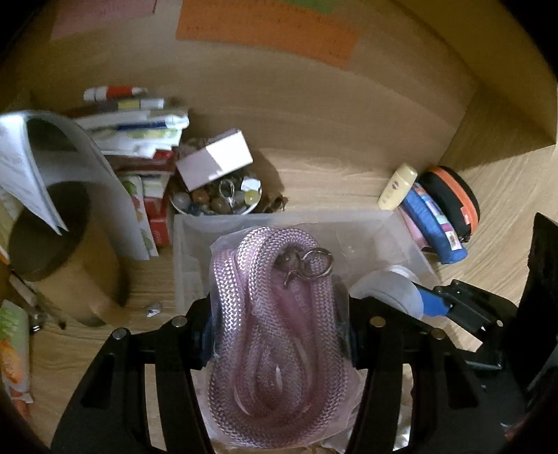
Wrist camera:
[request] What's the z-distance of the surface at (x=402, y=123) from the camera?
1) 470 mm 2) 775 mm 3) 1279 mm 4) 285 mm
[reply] 4)
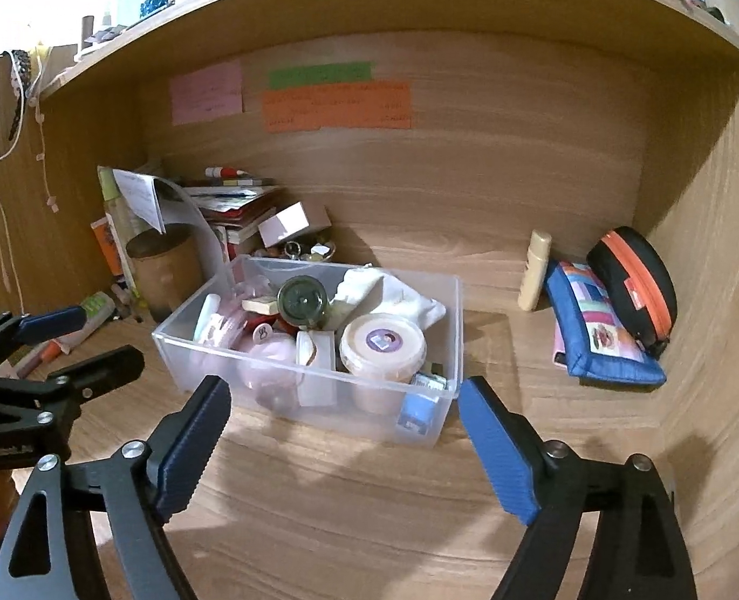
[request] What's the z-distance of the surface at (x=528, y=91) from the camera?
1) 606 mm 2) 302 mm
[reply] 2)
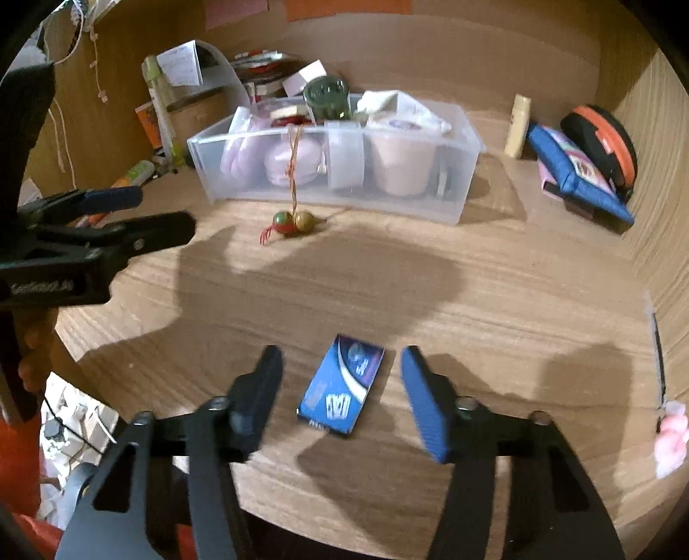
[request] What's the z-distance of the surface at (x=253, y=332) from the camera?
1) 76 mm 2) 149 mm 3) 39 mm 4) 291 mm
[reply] 2)
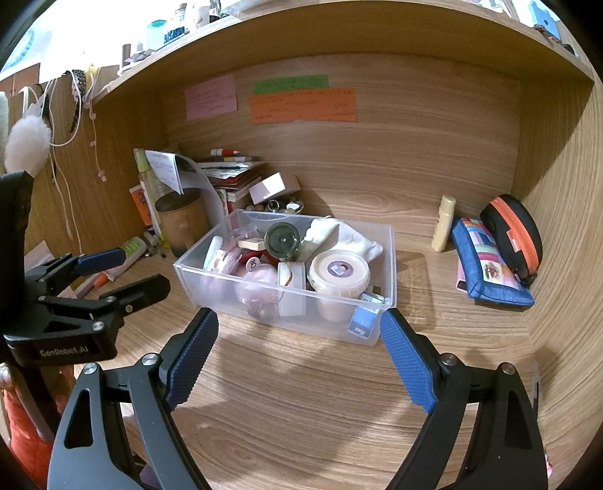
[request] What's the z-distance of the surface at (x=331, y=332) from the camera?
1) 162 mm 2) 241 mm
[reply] 2)
